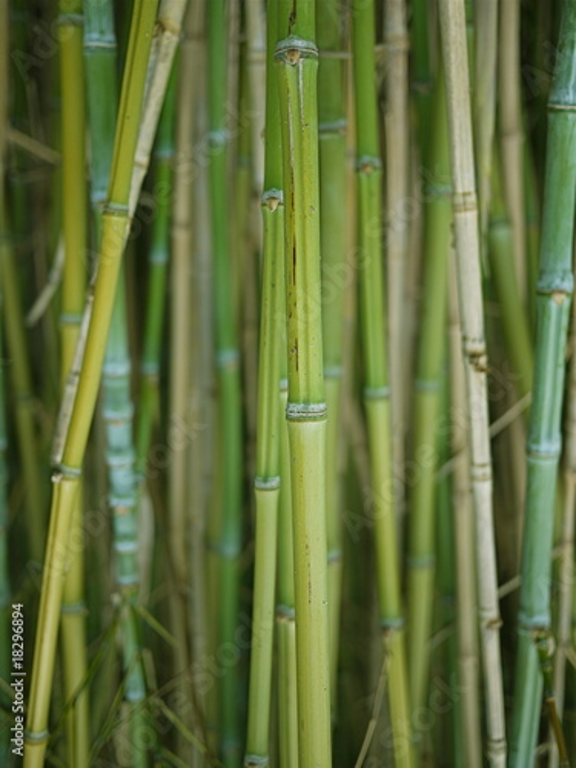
Which sits further from the lens, the straight bamboo cane at column 430, row 393 or pixel column 317, row 453?

the straight bamboo cane at column 430, row 393

How far off is pixel column 246, row 211 from whoever took this picture (inches)?

50.3 in

how far away is pixel column 546, row 423 from the camera in this shot
(in inches)

45.2 in

What's the camera depth reading for pixel column 66, row 466 (inches)?

43.2 in

distance the straight bamboo cane at column 430, row 393 and pixel column 317, row 453
(in inches)

11.1 in

